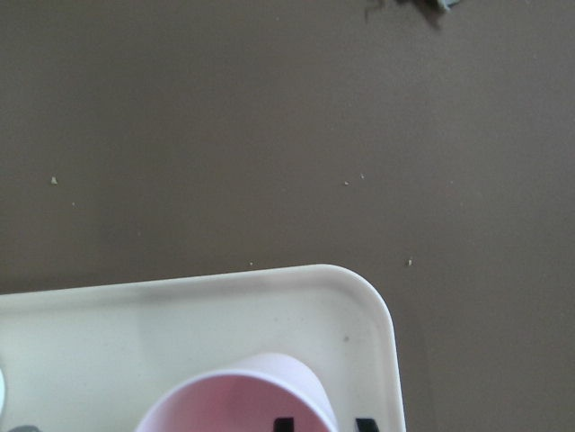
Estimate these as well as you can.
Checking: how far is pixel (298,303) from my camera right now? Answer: It's roughly 21.9 cm from the lens.
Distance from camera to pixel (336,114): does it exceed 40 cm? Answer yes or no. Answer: no
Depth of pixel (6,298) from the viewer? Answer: About 23.8 cm.
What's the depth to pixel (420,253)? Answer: 21.8 cm, roughly.
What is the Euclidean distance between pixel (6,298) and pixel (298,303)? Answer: ~16.8 cm
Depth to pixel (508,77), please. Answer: Depth: 22.6 cm.
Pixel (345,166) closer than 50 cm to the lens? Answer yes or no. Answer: yes
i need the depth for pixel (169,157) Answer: Pixel (169,157) sits about 24.1 cm away.
